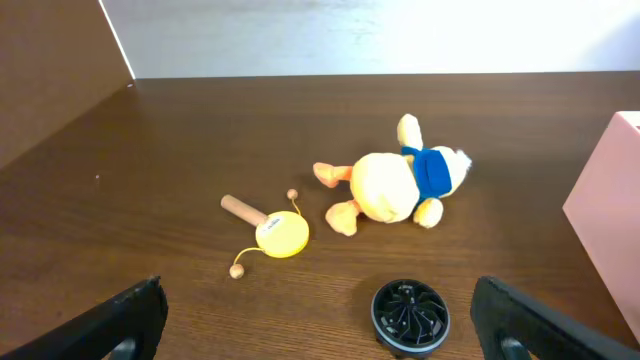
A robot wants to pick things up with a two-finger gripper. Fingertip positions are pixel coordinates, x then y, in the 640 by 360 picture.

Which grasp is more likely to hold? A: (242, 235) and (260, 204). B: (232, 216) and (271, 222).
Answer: A

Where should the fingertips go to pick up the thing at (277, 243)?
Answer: [[237, 242], [271, 203]]

